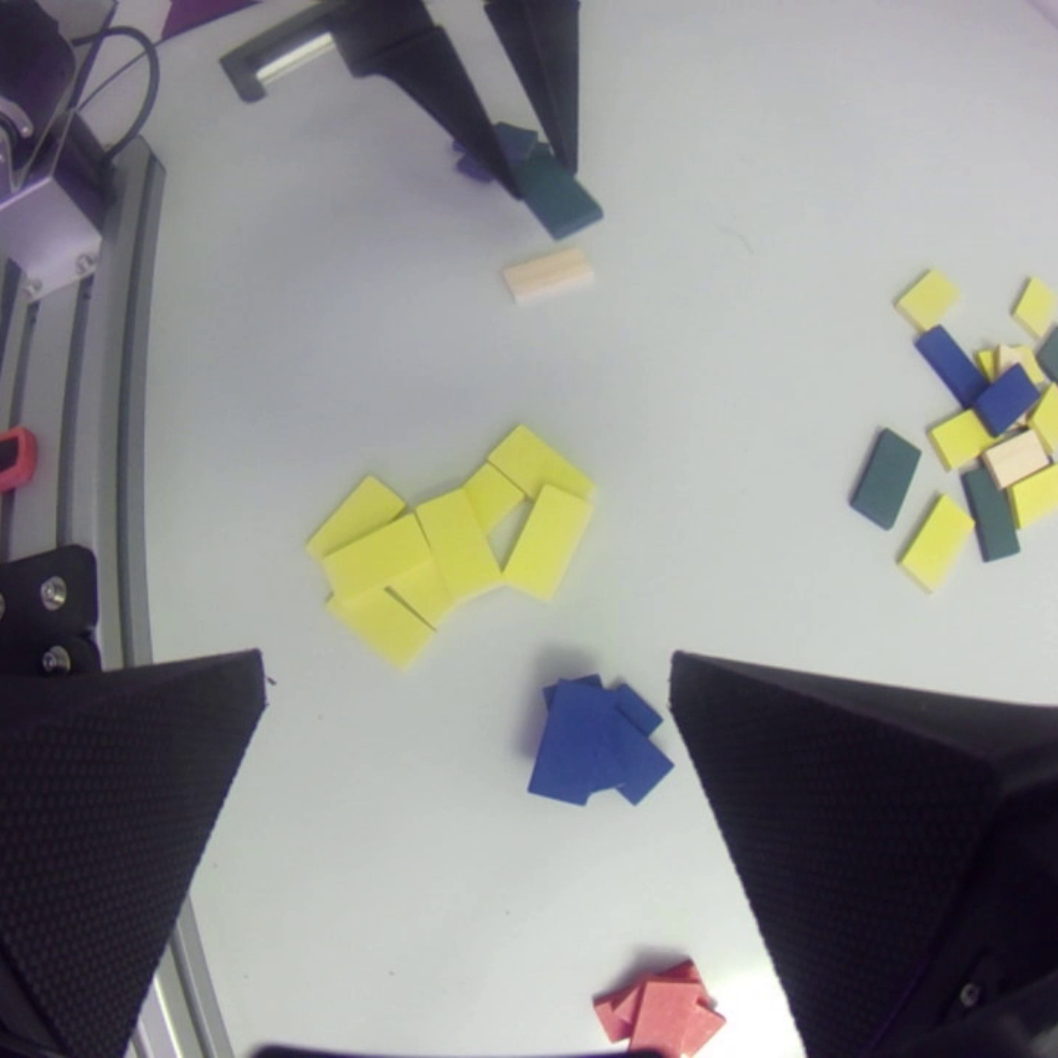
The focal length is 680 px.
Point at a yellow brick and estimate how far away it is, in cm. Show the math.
Position in the image: (563, 512)
Opposite edges: (524, 592), (569, 493)
Apparent size = sqrt((569 - 524)^2 + (592 - 493)^2) = 109 px
Actual size ≈ 4.2 cm
Depth = focal length * actual size / apparent size = 680 * 4.2 / 109 = 26.2 cm
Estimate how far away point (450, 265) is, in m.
0.318
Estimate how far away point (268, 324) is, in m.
0.321
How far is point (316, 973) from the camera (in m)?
0.220
